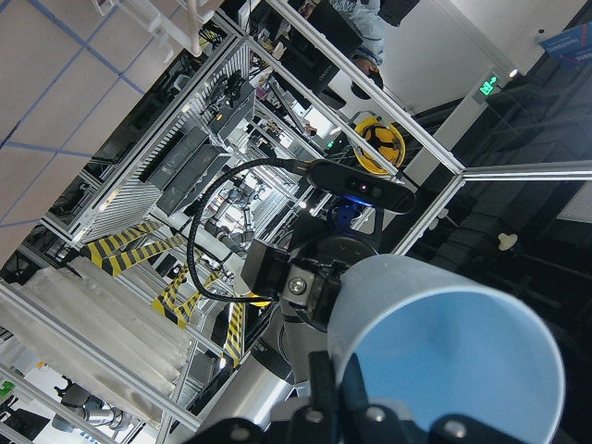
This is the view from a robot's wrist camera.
What's the depth to pixel (108, 248)? I need it in cm. Answer: 221.9cm
Which of these is closer to the viewer: pixel (424, 399) or pixel (64, 113)? Answer: Pixel (424, 399)
distance from camera to pixel (180, 152)? I need it in cm. Answer: 215.5cm
So how far is pixel (318, 376) from pixel (64, 113)? I need it in cm. Answer: 99.1cm
Pixel (360, 42) nearer to the lens than pixel (510, 389)? Answer: Nope
